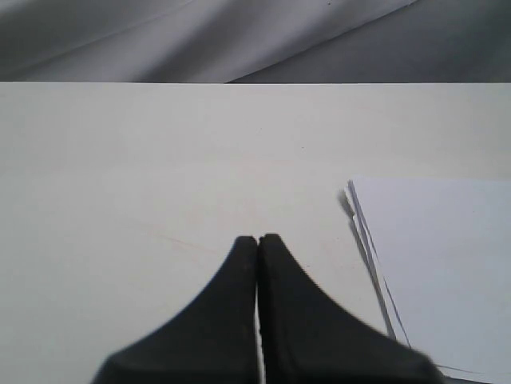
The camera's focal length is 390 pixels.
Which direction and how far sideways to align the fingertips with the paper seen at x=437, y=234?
My estimate is 172 mm to the right.
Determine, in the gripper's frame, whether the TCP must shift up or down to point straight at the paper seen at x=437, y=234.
It's down.
